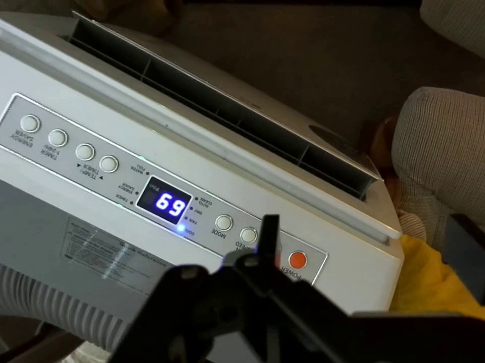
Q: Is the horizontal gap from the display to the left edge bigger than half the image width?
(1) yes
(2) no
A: 2
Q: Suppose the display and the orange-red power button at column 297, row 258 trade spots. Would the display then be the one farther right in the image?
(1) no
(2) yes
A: 2
